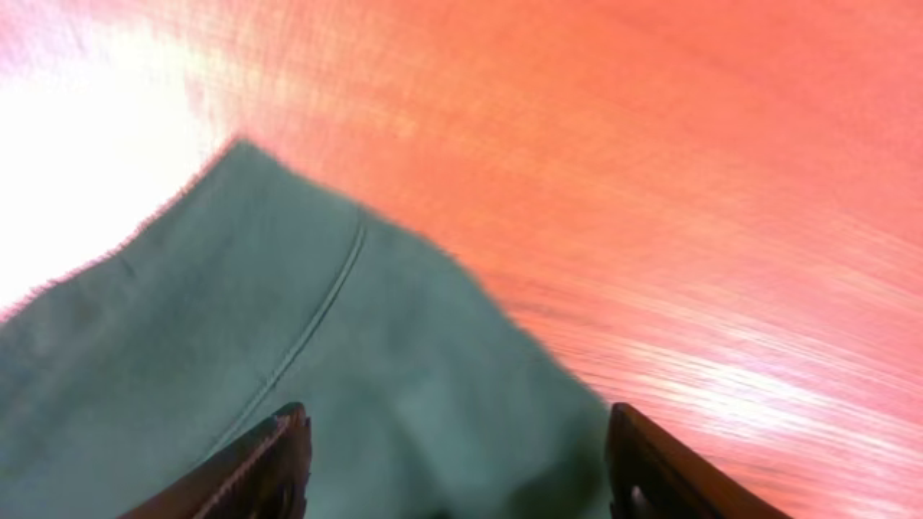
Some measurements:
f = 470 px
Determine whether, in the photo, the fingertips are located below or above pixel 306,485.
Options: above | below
above
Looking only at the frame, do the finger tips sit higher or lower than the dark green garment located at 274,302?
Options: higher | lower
lower
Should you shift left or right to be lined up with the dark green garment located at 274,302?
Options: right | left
left
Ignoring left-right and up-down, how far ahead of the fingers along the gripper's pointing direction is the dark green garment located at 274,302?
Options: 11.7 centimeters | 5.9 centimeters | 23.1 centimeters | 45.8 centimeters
5.9 centimeters
